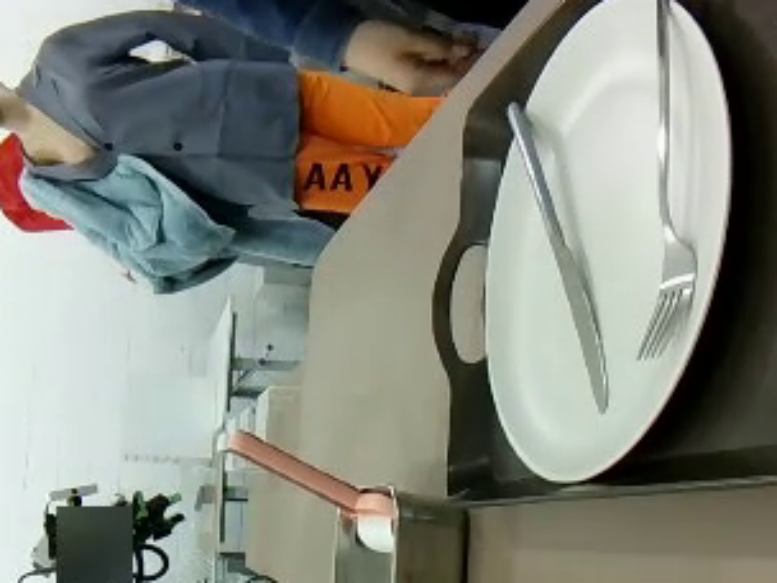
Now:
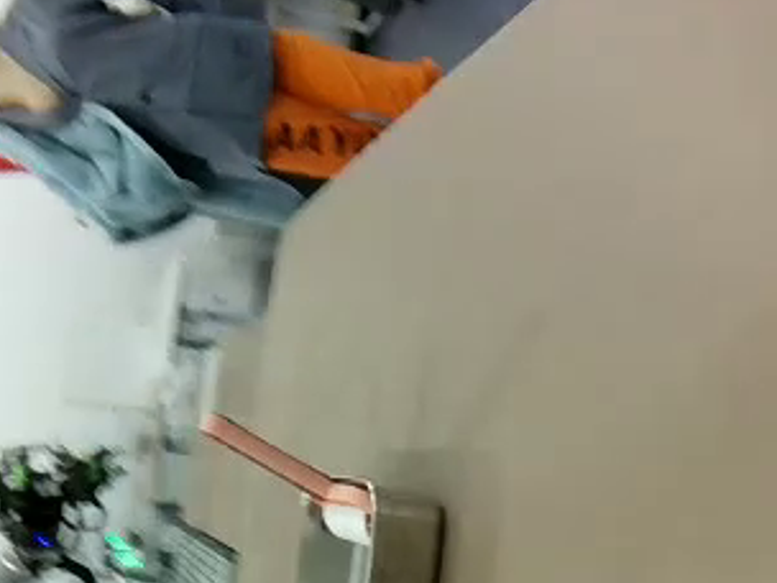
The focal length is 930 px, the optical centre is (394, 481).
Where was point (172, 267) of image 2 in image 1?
[224, 319]
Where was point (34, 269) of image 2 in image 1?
[85, 326]
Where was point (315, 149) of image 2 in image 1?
[347, 187]
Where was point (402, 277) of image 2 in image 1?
[421, 292]
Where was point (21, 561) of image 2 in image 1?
out of view
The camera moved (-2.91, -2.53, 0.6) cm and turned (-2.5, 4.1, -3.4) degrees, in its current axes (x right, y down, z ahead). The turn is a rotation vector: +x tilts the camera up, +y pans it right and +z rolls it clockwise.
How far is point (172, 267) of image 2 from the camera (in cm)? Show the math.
Same point in image 1: (224, 319)
Lens distortion: too large to triangulate
Estimated depth ≈ 449.8 cm
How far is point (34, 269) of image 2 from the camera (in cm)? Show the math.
Same point in image 1: (85, 326)
Lens distortion: too large to triangulate
Estimated depth ≈ 422.1 cm
